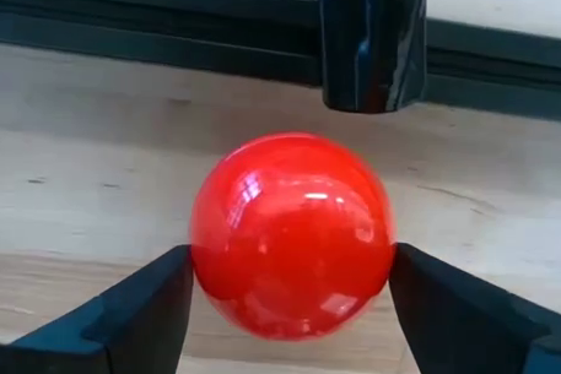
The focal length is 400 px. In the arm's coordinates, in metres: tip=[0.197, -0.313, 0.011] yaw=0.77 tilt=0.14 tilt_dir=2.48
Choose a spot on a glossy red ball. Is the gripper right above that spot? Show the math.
Glossy red ball: pixel (292, 234)
Spot straight below the gripper: (294, 262)
Offset right in the picture: about -0.002 m
Offset up in the picture: about 0.013 m
Picture right, in the arm's axes = (cos(yaw), sin(yaw)) = (cos(0.77), sin(0.77)) = (0.718, 0.696)
Picture up, in the arm's axes = (-sin(yaw), cos(yaw)) = (-0.696, 0.718)
Move = offset right * picture right + offset up * picture up = -0.002 * (0.718, 0.696) + 0.013 * (-0.696, 0.718) = (-0.010, 0.008) m
New position = tip + move = (0.197, -0.313) + (-0.010, 0.008) = (0.187, -0.305) m
Length of the move = sqrt((-0.010)^2 + 0.008^2) = 0.013 m
Lined up (within 0.02 m)? 0.013 < 0.02, so yes
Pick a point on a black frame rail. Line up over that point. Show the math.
Black frame rail: pixel (165, 33)
Spot straight below the gripper: (294, 262)
Offset right in the picture: about -0.032 m
Offset up in the picture: about 0.059 m
Picture right, in the arm's axes = (cos(yaw), sin(yaw)) = (cos(0.77), sin(0.77)) = (0.718, 0.696)
Picture up, in the arm's axes = (-sin(yaw), cos(yaw)) = (-0.696, 0.718)
Move = offset right * picture right + offset up * picture up = -0.032 * (0.718, 0.696) + 0.059 * (-0.696, 0.718) = (-0.064, 0.020) m
New position = tip + move = (0.197, -0.313) + (-0.064, 0.020) = (0.133, -0.293) m
Length of the move = sqrt((-0.064)^2 + 0.020^2) = 0.067 m
Lined up to begin with (within 0.02 m)? 0.067 >= 0.02, so no
